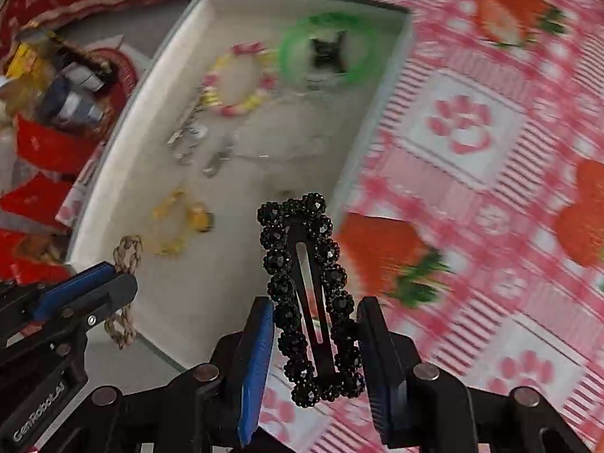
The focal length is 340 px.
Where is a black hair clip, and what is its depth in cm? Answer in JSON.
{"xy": [293, 222], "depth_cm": 12.9}
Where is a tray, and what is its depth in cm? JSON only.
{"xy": [194, 298], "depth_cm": 24.0}
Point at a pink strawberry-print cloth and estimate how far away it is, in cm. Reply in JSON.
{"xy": [516, 89], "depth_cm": 20.3}
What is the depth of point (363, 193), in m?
0.224
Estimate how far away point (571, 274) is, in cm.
17.3
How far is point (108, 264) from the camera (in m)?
0.176
